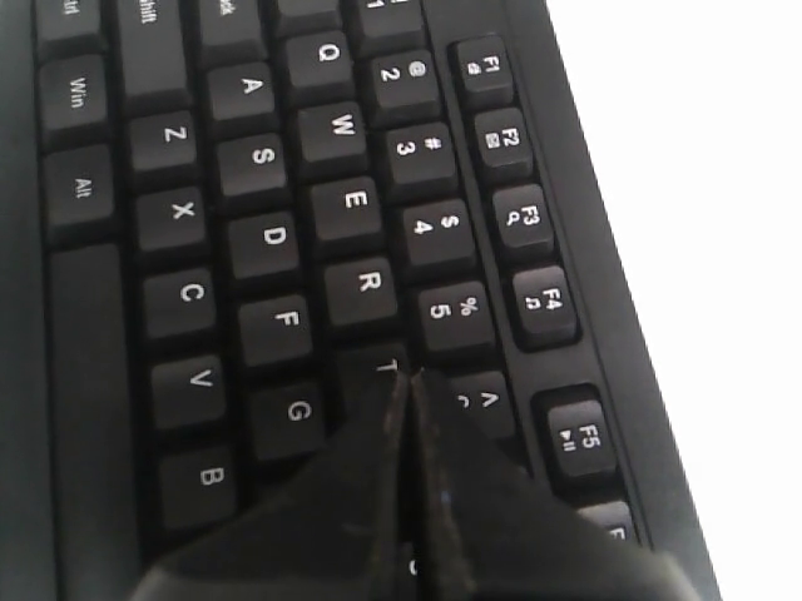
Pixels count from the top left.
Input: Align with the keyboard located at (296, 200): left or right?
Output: left
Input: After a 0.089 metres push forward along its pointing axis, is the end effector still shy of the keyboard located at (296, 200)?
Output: no
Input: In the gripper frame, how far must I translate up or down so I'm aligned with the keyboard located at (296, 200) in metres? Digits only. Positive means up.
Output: 0.041
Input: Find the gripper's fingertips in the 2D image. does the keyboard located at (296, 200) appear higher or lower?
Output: higher
